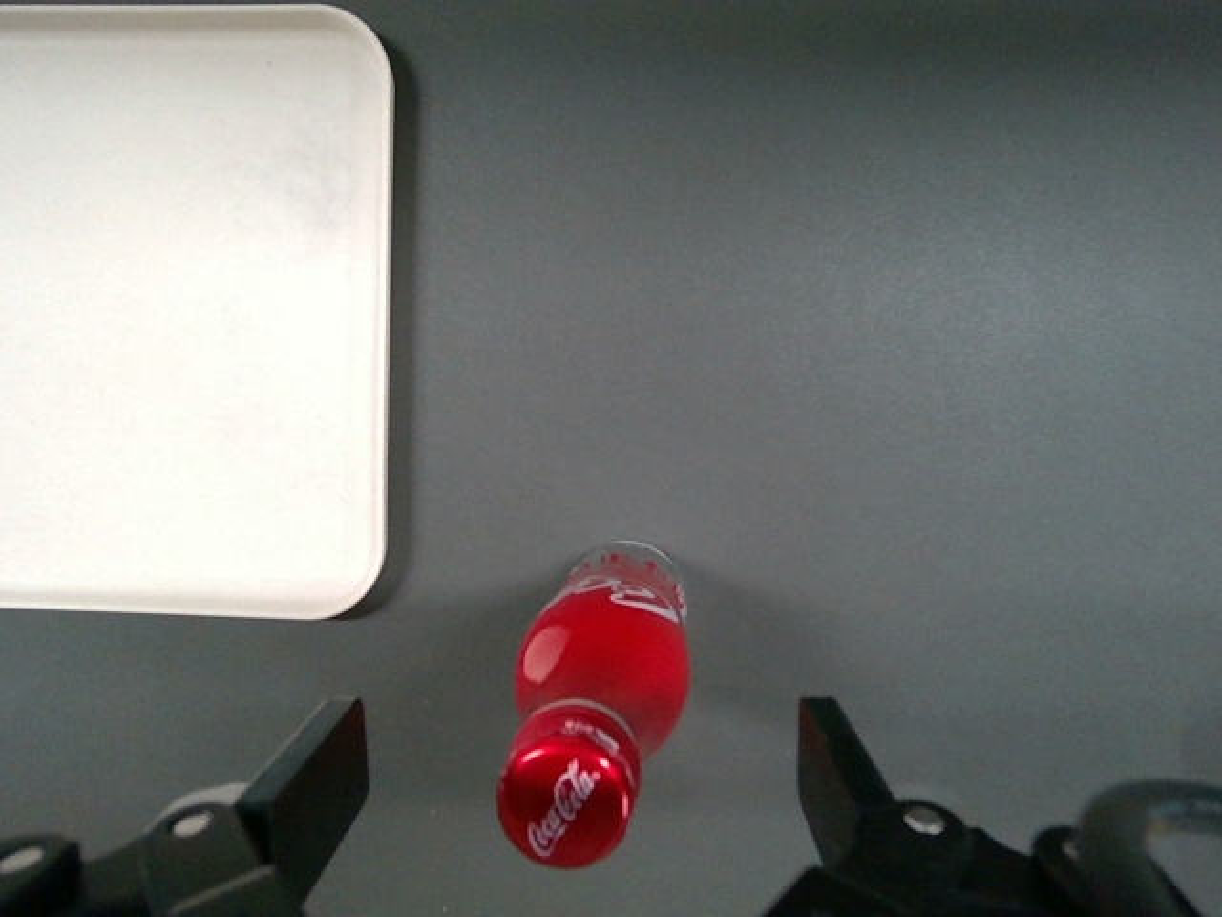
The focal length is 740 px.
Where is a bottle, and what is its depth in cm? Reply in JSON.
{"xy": [600, 677], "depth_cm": 18.3}
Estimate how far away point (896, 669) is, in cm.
32.1
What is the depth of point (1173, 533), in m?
0.314
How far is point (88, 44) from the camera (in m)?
0.328
